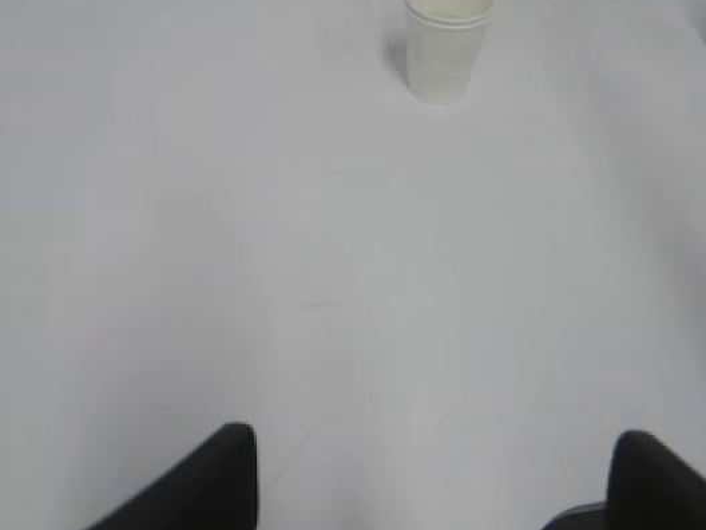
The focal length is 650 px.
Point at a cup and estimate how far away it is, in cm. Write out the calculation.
Position in the image: (449, 42)
Opposite edges: (404, 45), (480, 45)
Size in the image = 480 - 404 = 76 px
Physical size ≈ 5.7 cm
Depth = focal length · physical size / size in the image = 650 · 5.7 / 76 = 48.8 cm
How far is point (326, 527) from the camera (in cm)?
30.8
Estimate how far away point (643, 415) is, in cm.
36.0
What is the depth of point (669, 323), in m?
0.400
